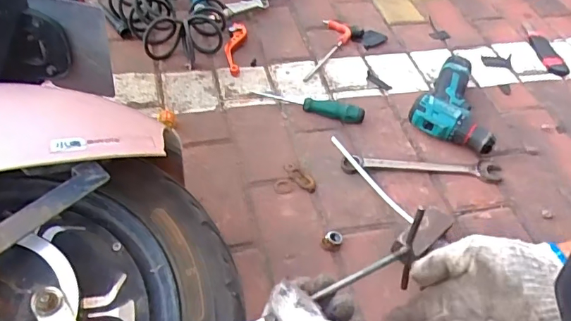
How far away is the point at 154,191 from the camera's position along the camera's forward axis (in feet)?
1.519

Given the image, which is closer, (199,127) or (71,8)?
(71,8)

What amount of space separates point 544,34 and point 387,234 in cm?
67.1

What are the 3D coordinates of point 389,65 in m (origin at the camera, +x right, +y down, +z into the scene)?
(0.204, -0.187, 0.961)

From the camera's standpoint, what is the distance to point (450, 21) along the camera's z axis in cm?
108.2

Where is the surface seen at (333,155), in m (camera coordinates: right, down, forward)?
(0.075, -0.008, 0.771)

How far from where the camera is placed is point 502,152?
0.825 m

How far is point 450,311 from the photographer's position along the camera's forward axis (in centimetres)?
44.1

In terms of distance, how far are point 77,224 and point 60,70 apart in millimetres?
258

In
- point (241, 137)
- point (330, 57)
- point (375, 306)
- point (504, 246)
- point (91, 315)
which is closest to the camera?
point (91, 315)

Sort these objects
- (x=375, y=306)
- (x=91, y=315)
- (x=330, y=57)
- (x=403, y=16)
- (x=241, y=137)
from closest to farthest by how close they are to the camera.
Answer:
(x=91, y=315)
(x=375, y=306)
(x=241, y=137)
(x=330, y=57)
(x=403, y=16)

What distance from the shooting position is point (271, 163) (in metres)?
0.757

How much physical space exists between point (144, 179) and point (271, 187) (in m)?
0.293

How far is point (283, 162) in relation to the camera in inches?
30.15

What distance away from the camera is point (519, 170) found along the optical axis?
800 millimetres

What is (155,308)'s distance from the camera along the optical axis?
42.6cm

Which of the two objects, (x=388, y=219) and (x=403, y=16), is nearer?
(x=388, y=219)

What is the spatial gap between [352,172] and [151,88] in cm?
39.0

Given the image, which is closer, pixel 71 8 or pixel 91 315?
pixel 91 315

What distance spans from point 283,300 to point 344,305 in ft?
0.184

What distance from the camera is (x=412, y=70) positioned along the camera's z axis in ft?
3.124

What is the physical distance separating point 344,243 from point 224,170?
0.216 m

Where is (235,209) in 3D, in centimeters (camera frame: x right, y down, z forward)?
(-7.1, 7.0, 70.1)
